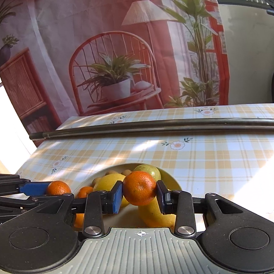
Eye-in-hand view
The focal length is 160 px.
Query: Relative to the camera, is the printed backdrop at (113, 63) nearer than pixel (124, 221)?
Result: no
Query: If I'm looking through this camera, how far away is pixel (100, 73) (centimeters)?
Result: Depth: 67.4 cm.
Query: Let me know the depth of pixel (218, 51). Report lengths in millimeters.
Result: Around 746 mm.
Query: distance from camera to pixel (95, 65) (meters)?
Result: Its depth is about 0.648 m.
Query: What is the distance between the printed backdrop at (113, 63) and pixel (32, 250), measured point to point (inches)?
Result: My estimate is 29.1 in.
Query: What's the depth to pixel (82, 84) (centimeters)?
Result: Depth: 67.6 cm.
